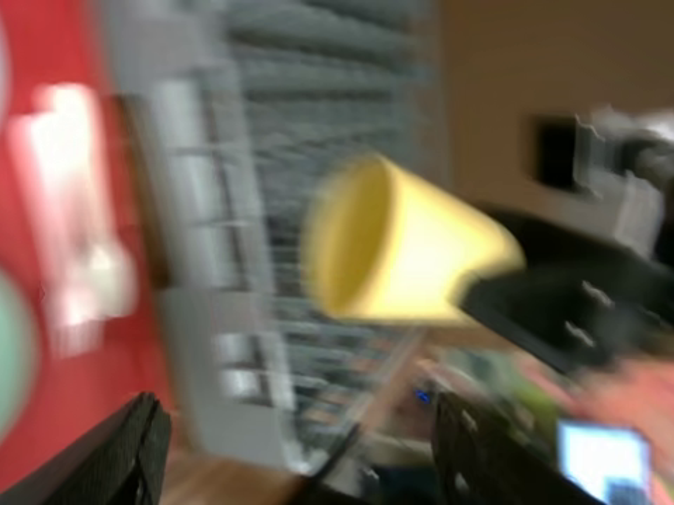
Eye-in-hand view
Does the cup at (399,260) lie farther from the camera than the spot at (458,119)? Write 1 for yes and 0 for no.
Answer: 0
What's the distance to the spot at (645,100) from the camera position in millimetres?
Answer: Around 726 mm.
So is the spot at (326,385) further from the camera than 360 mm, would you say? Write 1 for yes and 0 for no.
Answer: 1
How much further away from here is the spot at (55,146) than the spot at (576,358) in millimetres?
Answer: by 62 mm
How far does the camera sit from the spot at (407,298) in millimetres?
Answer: The depth is 196 mm.
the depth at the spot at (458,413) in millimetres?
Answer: Roughly 83 mm from the viewpoint.
